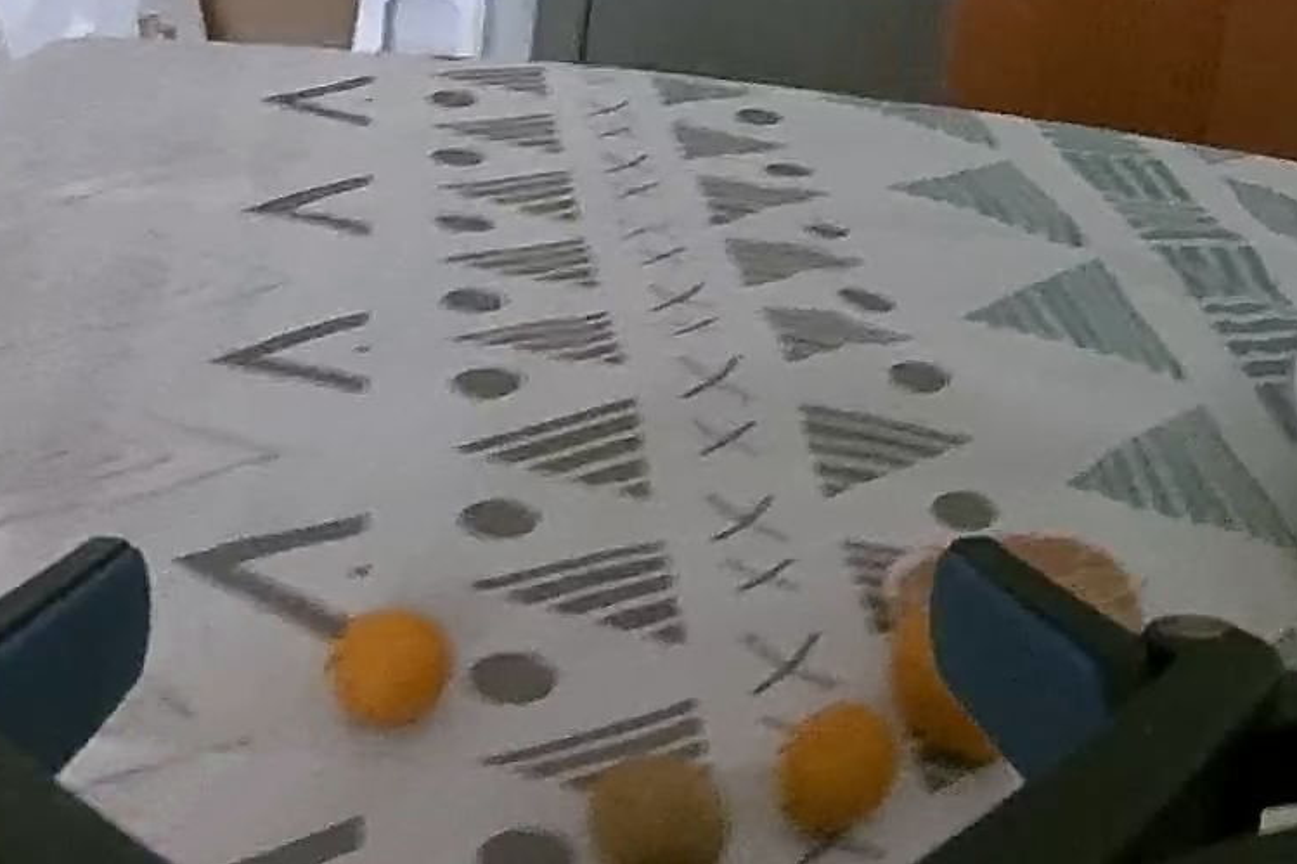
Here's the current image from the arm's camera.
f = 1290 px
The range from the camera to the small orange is 251 mm.
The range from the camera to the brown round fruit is 223 mm.
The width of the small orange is 26 mm.
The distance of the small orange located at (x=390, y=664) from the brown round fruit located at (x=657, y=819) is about 63 mm.
